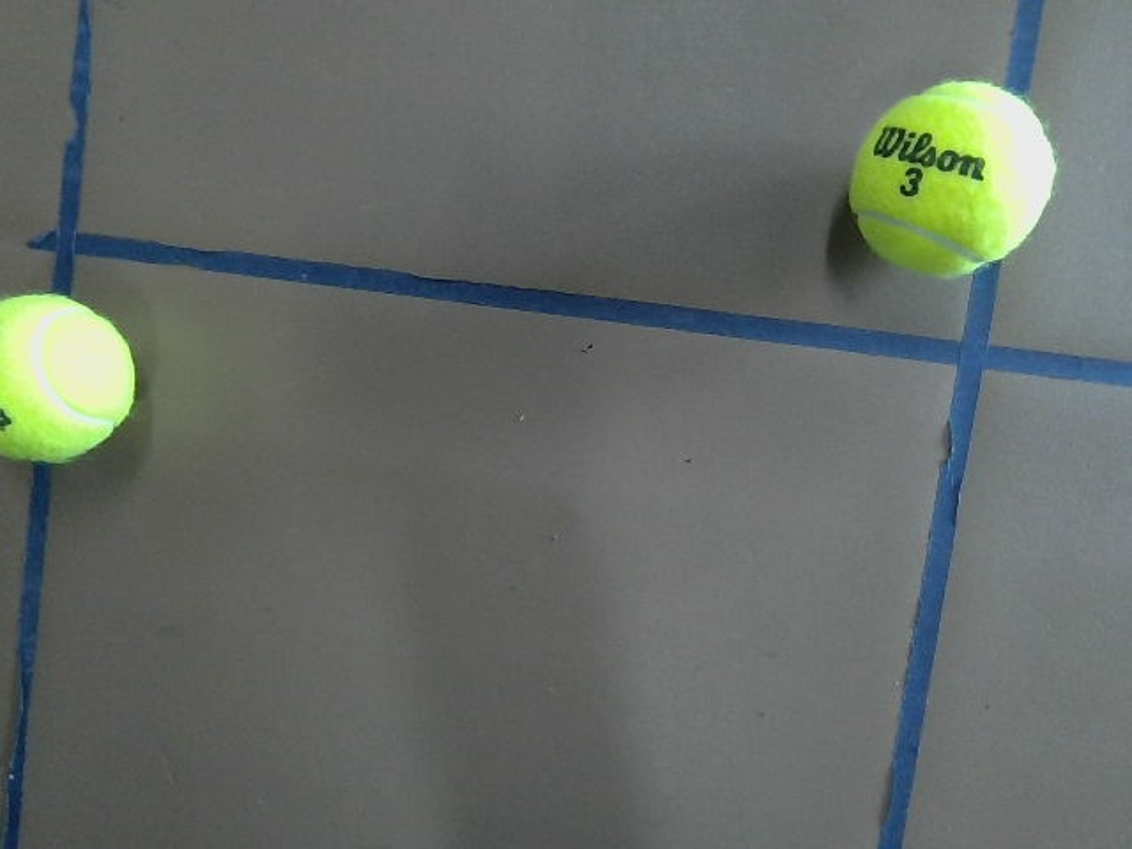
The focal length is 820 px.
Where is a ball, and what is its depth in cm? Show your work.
Pixel: (952, 172)
Edge pixels: (915, 96), (988, 261)
Apparent span = sqrt((988 - 915)**2 + (261 - 96)**2) = 180 px
True span ~ 6.4 cm
Depth = focal length * true span / apparent span = 820 * 6.4 / 180 = 29.2 cm
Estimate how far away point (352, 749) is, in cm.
37.3
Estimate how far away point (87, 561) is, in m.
0.38
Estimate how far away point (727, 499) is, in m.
0.35
